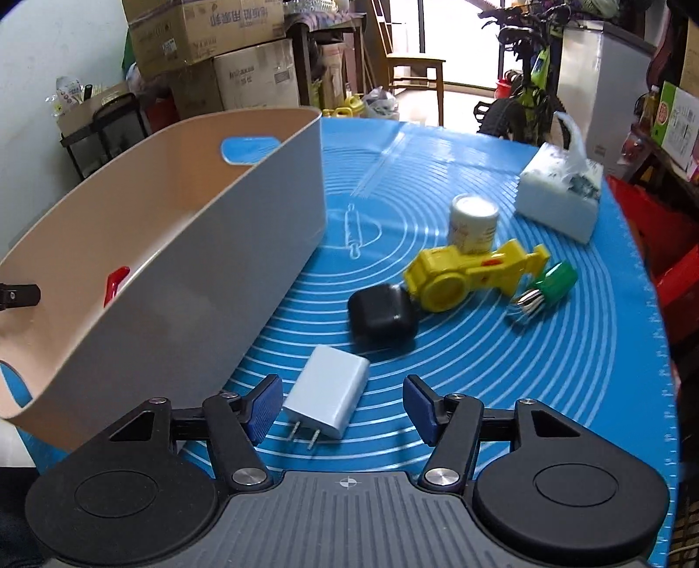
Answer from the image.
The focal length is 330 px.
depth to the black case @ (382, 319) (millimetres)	200
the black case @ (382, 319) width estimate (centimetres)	4.4
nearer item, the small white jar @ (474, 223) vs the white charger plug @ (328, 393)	white charger plug
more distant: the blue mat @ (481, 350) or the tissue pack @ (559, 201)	tissue pack
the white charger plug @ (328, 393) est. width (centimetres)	3.6
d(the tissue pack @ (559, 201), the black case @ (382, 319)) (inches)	8.7
